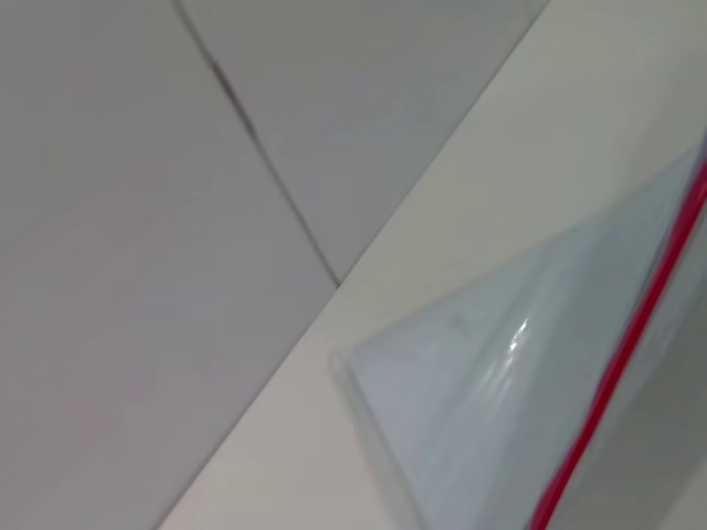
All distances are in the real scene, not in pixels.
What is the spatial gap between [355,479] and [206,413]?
0.09m

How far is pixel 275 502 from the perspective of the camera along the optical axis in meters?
0.35

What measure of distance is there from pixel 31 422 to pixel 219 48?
0.20 m

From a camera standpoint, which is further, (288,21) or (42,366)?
(288,21)

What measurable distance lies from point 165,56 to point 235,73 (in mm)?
42

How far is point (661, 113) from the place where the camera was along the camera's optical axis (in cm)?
43.6

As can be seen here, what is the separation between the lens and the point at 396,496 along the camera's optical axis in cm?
33.6

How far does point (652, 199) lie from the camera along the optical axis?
1.282 feet

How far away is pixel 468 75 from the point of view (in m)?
0.52

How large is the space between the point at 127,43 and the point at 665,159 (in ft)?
1.00

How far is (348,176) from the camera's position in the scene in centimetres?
42.0

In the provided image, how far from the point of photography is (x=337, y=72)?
408 mm

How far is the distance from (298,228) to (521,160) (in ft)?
0.57

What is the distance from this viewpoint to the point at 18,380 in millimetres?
270

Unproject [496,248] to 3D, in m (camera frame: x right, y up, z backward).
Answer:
(0.092, 0.012, -0.412)

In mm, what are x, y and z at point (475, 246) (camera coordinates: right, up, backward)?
(80, 13, -418)

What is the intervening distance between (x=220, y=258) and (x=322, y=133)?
107 millimetres

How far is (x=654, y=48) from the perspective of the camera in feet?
1.64

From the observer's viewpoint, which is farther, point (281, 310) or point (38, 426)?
point (281, 310)

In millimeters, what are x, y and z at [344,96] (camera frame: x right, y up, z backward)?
(-1, 105, -414)
